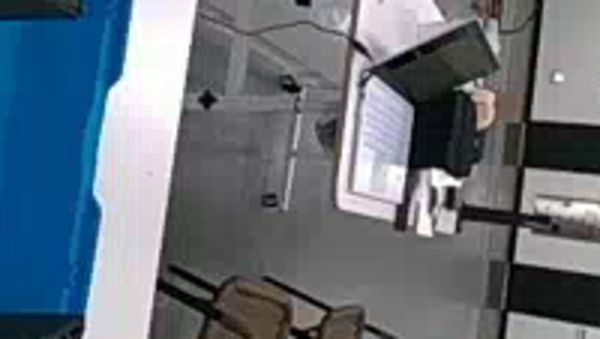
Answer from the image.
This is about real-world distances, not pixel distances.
How far do you reckon point [406, 316] is from point [385, 121]?
353 centimetres or so.
How far do you reckon point [49, 37] is from point [151, 130]?
17 centimetres or so.
How far do you reckon point [346, 223] is from point [424, 247]?
180 centimetres or so.
